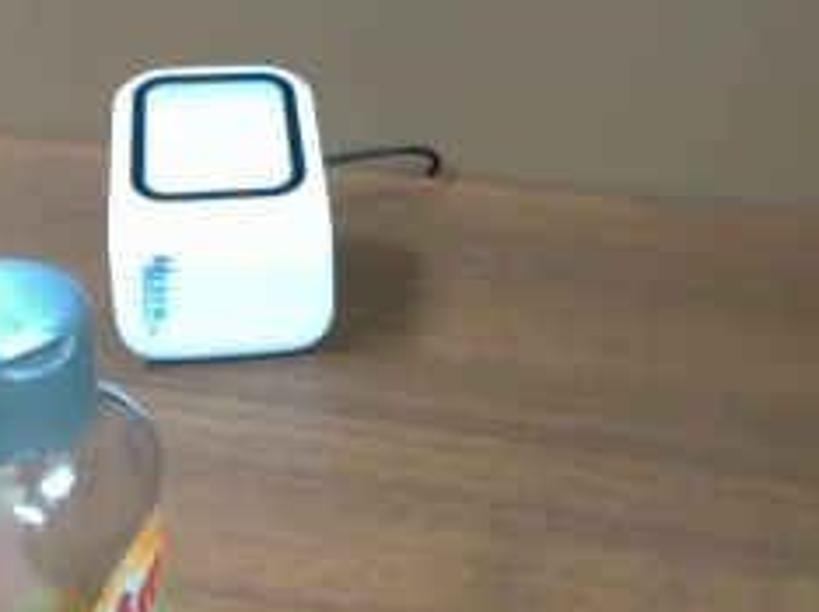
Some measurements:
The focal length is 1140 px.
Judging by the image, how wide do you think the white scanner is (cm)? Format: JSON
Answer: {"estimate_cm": 8.8}
